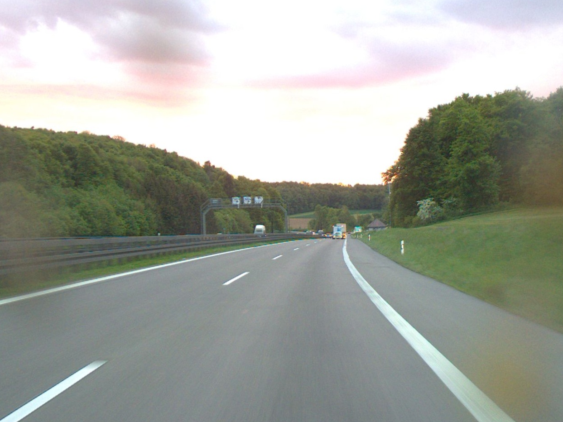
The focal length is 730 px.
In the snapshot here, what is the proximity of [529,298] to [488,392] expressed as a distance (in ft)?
27.6

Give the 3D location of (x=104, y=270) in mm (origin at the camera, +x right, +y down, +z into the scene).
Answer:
(-5929, 1923, 24911)

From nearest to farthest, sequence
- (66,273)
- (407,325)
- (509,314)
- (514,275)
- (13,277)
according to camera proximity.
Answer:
1. (407,325)
2. (509,314)
3. (514,275)
4. (13,277)
5. (66,273)

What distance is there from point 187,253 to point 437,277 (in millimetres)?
20968

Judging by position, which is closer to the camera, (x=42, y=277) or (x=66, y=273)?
(x=42, y=277)

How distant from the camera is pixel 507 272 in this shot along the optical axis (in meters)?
18.9

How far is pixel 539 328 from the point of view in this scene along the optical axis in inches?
462

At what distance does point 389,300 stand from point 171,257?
71.2 feet

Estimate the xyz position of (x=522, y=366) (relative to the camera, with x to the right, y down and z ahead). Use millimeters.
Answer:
(2800, 1731, 8342)

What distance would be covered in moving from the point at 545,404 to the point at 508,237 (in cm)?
2255

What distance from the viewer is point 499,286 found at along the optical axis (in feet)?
57.6

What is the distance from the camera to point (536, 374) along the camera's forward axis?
790cm

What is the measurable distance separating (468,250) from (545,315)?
50.8 ft

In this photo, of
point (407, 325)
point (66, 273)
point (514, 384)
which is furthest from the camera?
point (66, 273)

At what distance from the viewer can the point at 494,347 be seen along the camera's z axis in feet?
32.5

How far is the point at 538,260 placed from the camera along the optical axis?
1898cm

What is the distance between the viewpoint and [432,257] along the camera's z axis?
101ft

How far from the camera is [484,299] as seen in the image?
16.7m

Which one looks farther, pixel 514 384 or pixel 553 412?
pixel 514 384

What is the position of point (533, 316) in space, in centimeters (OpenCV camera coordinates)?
(449, 180, 1283)

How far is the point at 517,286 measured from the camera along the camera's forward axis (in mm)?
16917

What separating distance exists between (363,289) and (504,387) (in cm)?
1229

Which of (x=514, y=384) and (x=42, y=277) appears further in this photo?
(x=42, y=277)
